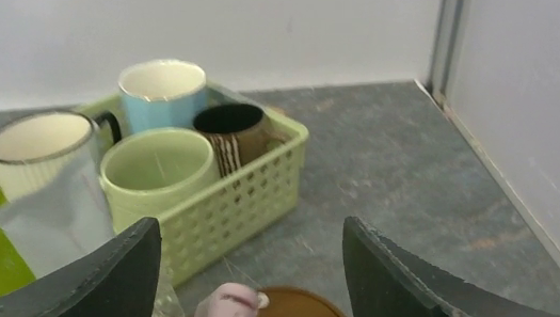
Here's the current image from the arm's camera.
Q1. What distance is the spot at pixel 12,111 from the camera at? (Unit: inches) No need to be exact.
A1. I'd say 25 inches.

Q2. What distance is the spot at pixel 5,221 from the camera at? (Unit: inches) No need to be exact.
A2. I'd say 7 inches.

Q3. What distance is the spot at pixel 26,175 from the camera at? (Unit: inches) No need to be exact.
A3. I'd say 14 inches.

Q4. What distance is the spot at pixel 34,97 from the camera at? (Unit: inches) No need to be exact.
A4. I'd say 26 inches.

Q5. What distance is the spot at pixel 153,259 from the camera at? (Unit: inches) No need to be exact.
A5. I'd say 5 inches.

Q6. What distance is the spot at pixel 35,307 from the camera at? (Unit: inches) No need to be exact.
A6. I'd say 3 inches.

